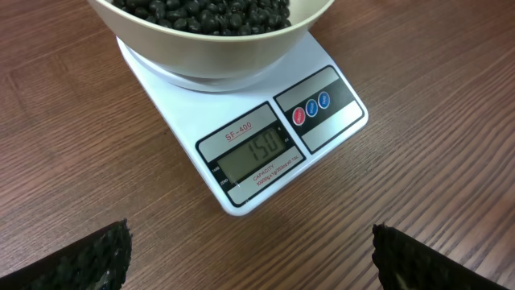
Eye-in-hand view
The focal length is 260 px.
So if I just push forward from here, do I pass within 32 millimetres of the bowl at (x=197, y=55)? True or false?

false

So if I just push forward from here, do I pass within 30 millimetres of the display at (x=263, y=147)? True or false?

true

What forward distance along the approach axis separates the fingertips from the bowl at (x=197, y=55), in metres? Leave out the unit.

0.072

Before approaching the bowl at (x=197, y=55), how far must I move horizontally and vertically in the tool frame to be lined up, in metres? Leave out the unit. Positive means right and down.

[-0.031, -0.054]

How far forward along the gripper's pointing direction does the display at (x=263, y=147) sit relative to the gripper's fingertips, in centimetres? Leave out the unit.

10.8

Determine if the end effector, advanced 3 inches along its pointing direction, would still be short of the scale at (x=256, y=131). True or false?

true

